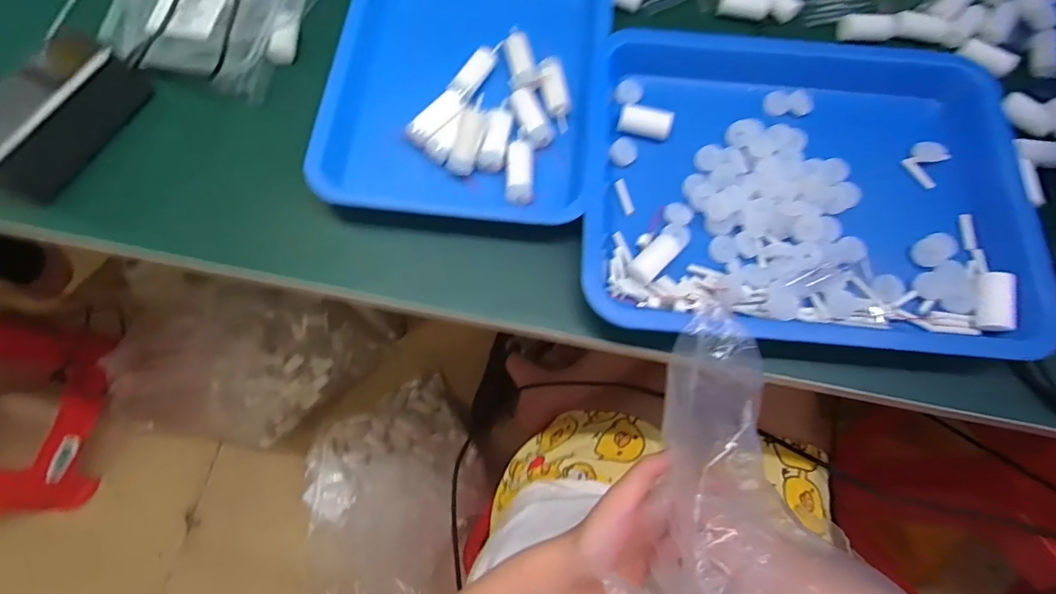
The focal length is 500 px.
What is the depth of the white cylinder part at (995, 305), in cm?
36.3
